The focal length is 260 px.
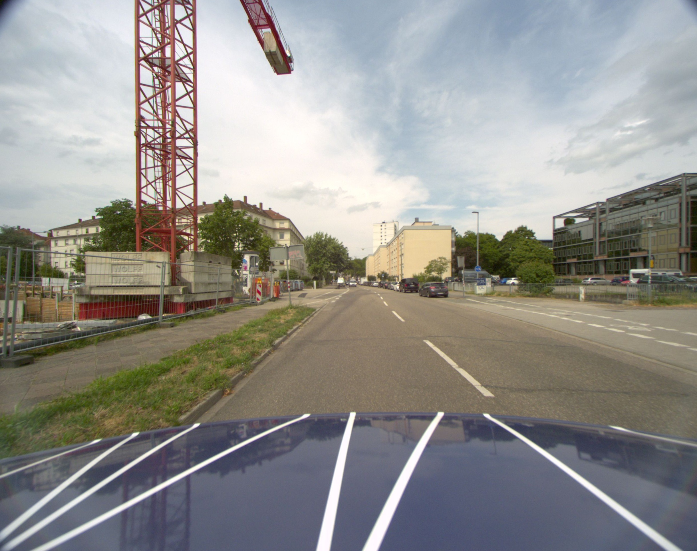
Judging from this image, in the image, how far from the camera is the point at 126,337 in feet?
22.4

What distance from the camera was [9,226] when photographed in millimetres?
79748

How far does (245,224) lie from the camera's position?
2445 centimetres

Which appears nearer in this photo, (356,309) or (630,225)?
(356,309)

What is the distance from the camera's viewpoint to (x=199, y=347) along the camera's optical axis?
5.73 meters

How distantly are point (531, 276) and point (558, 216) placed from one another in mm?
59464

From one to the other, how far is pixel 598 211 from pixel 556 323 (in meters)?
63.5

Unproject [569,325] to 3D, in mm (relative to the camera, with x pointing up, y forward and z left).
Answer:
(-1631, 8328, -7260)

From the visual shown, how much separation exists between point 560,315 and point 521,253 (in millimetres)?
59806

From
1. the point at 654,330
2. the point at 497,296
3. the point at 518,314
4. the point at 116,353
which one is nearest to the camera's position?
the point at 116,353

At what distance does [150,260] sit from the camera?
12.0 metres

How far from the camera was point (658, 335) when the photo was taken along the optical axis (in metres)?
6.97

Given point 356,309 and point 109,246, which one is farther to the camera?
point 109,246

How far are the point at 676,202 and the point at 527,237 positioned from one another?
25.5 meters

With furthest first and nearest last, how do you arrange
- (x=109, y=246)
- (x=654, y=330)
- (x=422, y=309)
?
(x=109, y=246) → (x=422, y=309) → (x=654, y=330)

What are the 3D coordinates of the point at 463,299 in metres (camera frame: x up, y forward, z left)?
(-1.92, 20.05, -9.02)

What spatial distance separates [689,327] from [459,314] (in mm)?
6878

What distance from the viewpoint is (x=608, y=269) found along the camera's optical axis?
49.9 metres

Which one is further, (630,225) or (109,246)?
(630,225)

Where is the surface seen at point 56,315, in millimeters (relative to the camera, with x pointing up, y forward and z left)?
(-4318, 28603, 31490)

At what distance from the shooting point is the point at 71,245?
233ft

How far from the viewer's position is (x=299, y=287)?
3897cm

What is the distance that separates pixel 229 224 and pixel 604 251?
68357 millimetres
